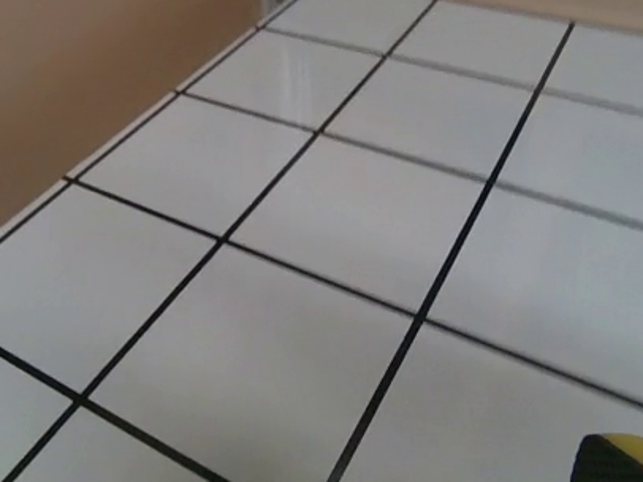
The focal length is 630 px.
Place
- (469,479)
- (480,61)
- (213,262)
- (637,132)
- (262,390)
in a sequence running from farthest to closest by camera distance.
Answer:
1. (480,61)
2. (637,132)
3. (213,262)
4. (262,390)
5. (469,479)

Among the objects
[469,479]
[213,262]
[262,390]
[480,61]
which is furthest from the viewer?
[480,61]

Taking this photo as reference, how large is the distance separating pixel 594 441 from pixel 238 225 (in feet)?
0.772

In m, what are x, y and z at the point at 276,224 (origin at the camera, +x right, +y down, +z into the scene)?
(-0.023, -0.008, 0.312)

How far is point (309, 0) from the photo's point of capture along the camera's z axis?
497mm

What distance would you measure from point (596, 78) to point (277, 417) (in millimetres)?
305

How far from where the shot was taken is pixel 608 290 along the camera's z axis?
0.281m

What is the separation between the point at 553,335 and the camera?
0.264 meters

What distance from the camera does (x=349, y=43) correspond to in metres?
0.446

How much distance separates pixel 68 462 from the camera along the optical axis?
22.0 cm

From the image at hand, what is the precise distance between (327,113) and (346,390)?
194mm

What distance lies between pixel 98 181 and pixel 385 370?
0.190 meters

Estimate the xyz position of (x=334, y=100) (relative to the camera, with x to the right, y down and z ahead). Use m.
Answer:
(0.008, -0.088, 0.393)

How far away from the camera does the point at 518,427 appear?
234mm

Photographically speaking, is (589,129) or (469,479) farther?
(589,129)

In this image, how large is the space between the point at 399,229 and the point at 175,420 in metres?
0.141

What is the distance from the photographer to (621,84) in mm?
400

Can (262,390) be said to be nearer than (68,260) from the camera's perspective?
Yes

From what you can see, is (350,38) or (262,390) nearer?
(262,390)

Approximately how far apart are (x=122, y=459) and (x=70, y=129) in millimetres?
238

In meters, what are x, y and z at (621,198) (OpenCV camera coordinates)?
(0.148, -0.021, 0.324)

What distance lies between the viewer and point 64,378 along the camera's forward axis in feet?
0.805

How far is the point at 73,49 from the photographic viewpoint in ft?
1.192
